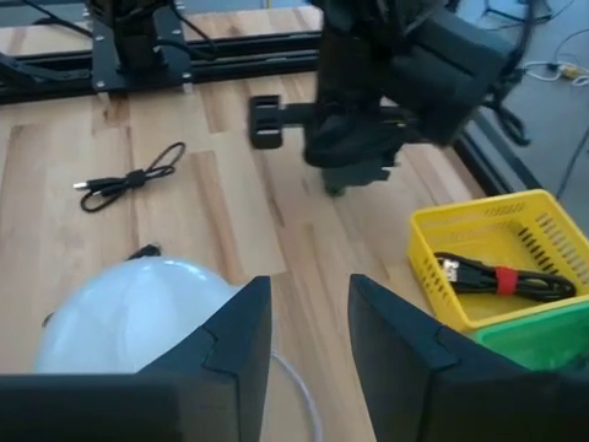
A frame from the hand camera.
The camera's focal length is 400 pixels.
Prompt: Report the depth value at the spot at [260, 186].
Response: 17 inches

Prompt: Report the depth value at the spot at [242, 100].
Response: 21 inches

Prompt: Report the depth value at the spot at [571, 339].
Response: 14 inches

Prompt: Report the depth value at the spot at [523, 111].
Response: 78 inches

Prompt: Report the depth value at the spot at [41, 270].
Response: 14 inches

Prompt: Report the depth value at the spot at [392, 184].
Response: 18 inches

